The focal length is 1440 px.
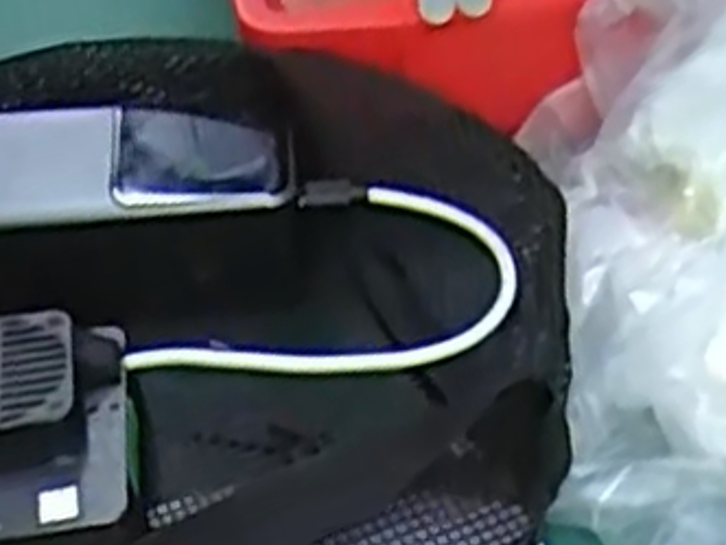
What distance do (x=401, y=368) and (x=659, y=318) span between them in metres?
0.074

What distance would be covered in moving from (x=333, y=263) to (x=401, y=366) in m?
0.070

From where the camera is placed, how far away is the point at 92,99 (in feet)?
1.564

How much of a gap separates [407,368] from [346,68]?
0.378 feet

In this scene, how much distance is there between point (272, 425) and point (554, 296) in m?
0.093

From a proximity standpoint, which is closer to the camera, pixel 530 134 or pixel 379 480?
pixel 379 480

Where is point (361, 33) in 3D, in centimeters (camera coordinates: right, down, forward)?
(0.0, -7.6, 46.3)

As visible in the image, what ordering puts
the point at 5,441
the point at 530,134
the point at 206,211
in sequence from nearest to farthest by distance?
the point at 5,441 < the point at 206,211 < the point at 530,134

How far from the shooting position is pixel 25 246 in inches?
17.59

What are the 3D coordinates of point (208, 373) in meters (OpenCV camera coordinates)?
(-0.044, 0.029, 0.418)

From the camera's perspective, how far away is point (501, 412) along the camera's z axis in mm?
398

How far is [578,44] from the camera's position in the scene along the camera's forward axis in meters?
0.472

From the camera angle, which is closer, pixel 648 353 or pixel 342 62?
pixel 648 353

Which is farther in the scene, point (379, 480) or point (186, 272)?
point (186, 272)

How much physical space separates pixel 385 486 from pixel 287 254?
96 millimetres

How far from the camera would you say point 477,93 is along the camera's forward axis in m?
0.476

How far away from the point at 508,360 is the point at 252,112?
0.136 meters

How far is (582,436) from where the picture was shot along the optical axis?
1.372 feet

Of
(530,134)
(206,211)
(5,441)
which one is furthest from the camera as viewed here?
(530,134)

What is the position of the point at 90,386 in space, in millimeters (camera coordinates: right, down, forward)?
(-77, 32, 413)

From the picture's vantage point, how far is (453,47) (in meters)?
0.464

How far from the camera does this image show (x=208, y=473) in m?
0.444

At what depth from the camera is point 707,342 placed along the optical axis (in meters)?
0.406
